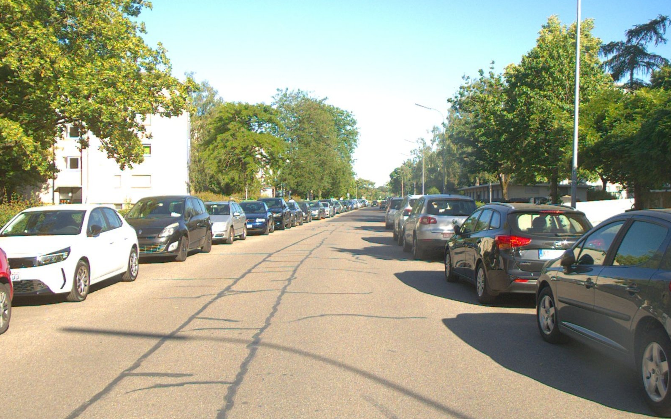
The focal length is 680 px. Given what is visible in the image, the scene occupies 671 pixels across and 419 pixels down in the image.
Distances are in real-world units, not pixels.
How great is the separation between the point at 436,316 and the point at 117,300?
515 centimetres

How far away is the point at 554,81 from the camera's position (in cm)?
2469

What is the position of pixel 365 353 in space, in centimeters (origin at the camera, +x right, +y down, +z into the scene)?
(31, 141, 704)

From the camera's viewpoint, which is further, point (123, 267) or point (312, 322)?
point (123, 267)

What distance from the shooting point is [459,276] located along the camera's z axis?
12.7 metres

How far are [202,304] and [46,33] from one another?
20.1 m

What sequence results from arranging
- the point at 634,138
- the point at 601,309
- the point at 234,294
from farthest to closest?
1. the point at 634,138
2. the point at 234,294
3. the point at 601,309

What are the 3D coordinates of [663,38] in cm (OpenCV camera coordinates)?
(2066, -1028, 4296)

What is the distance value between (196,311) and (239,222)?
15030 millimetres

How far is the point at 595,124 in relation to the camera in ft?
71.4

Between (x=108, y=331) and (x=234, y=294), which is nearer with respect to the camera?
(x=108, y=331)

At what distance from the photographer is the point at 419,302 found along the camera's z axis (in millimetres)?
10549

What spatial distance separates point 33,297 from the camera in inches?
382

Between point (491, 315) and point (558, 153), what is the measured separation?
51.4ft

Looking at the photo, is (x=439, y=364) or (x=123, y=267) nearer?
(x=439, y=364)

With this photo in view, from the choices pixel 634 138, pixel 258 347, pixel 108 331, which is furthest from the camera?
pixel 634 138

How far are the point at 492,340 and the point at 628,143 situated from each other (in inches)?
583

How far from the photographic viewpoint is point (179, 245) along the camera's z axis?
54.7 ft

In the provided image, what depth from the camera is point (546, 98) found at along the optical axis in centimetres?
2594

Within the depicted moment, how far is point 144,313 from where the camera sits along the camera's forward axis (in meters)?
9.59

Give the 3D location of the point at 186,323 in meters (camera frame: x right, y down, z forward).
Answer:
(-1.90, 1.39, 8.71)

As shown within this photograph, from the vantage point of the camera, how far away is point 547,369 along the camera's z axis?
21.3ft

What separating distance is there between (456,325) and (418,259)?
28.9ft
